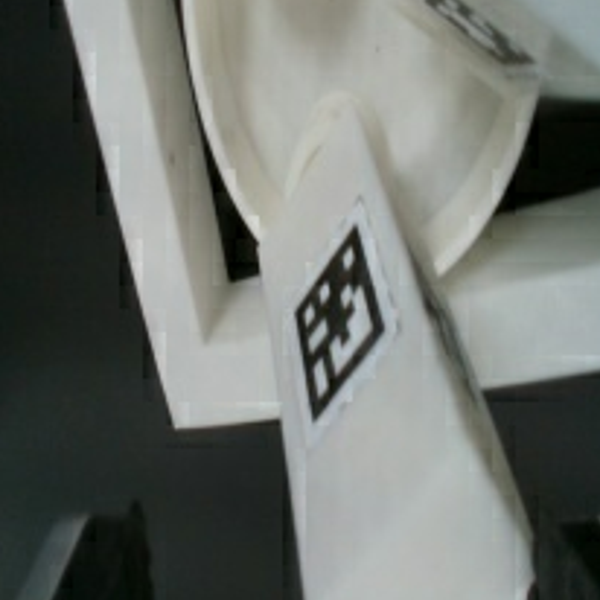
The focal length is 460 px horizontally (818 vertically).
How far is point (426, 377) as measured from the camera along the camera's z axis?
0.08 metres

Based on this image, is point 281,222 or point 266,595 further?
point 266,595

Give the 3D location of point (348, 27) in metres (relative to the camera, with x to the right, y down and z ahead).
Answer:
(0.015, -0.049, 0.148)

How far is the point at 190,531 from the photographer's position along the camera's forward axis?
0.23m

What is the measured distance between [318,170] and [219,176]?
0.235ft

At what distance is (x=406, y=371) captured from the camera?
3.33 inches

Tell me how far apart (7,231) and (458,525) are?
0.679ft

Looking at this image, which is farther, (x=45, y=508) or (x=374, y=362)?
(x=45, y=508)

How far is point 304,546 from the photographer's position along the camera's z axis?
9.0 cm

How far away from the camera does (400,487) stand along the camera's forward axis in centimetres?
7.8

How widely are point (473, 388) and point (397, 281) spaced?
25mm

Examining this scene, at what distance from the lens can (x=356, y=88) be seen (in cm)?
15.2

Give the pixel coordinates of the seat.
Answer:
(359,100)

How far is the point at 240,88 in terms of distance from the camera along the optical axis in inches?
6.27

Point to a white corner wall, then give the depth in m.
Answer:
[161, 260], 0.160 m

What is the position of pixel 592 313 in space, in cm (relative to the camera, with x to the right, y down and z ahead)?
(8.7, 0.2, 13.6)

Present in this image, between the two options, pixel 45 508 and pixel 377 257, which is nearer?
pixel 377 257

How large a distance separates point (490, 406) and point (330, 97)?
3.82 inches

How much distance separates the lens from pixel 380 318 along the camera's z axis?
0.303 ft
